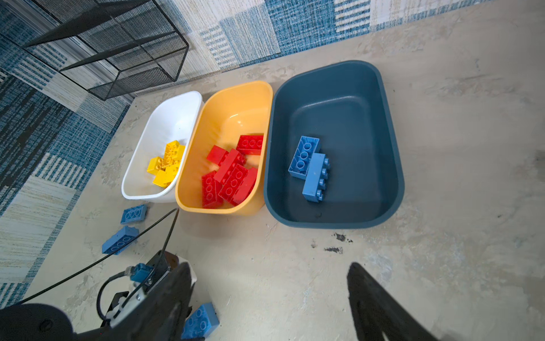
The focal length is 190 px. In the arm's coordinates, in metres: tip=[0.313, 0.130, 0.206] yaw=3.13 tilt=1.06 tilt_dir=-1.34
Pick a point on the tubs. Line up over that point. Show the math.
Tubs: pixel (230, 100)
Where the gripper would land: (327, 288)
Offset right in the picture ≈ -0.151 m
Offset up in the picture ≈ 0.328 m
Picture right, in the arm's axes = (cos(yaw), sin(yaw)) = (cos(3.13), sin(3.13)) = (-1.000, 0.012)
Picture up, in the arm's axes = (-sin(yaw), cos(yaw)) = (-0.012, -1.000)
Move = offset right × picture right + offset up × picture up = -0.151 × (-1.000, 0.012) + 0.328 × (-0.012, -1.000) = (0.147, -0.330) m
New position = tip + move = (0.313, 0.130) + (0.147, -0.330) = (0.460, -0.200) m
Distance to move = √(0.147² + (-0.330)²) = 0.361 m
Lined up to begin with (within 0.02 m)? 0.361 ≥ 0.02, so no
